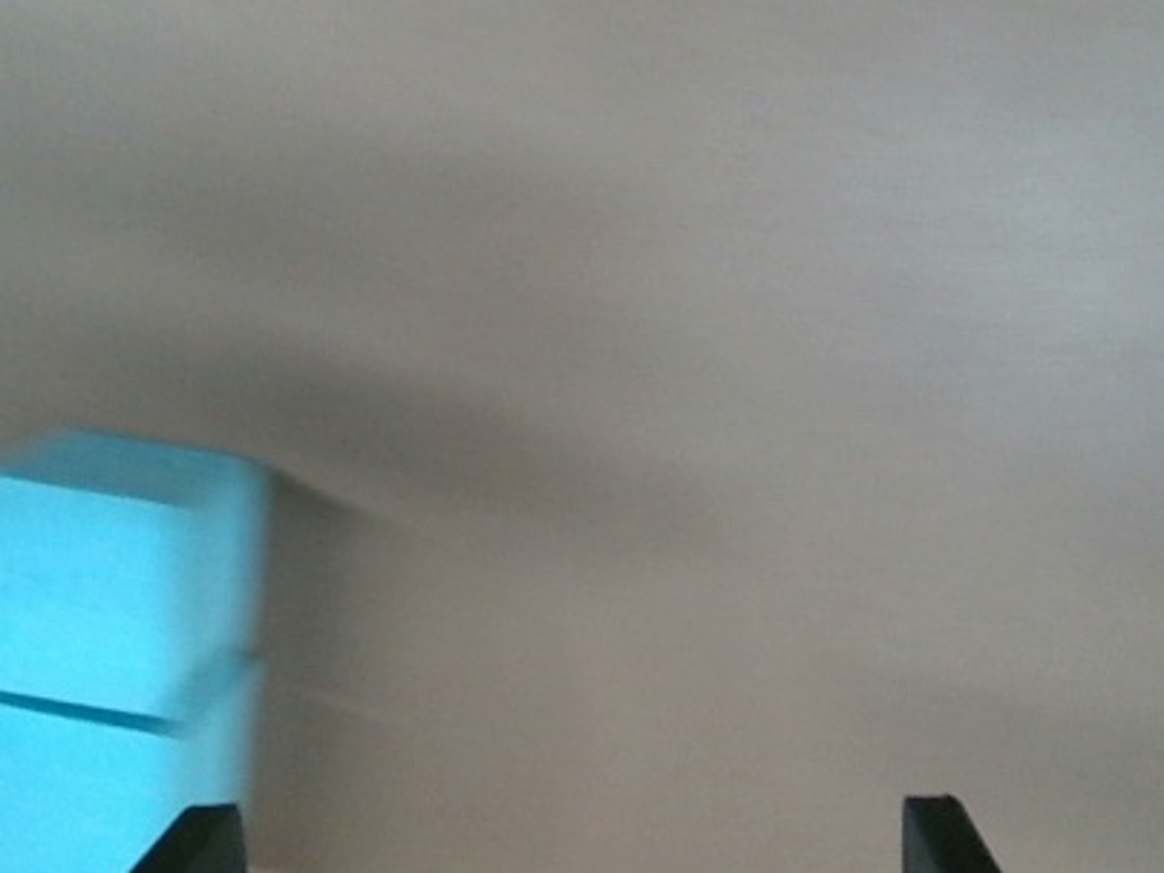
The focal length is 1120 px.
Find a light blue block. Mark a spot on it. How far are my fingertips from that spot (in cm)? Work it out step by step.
Where the fingertips would meet: at (578, 813), depth: about 16.4 cm
Light blue block: at (105, 554), depth: about 29.2 cm
Ahead = object depth - fingertip depth = 29.2 - 16.4 = 12.8 cm
Right of the fingertips: about -13.3 cm
Down from the fingertips: about -2.1 cm
Total distance = sqrt(ahead^2 + right^2 + down^2) = sqrt(12.8^2 + (-13.3)^2 + (-2.1)^2) = 18.6 cm
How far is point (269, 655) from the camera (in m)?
0.361
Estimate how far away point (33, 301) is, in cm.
34.0
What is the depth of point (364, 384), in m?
0.344
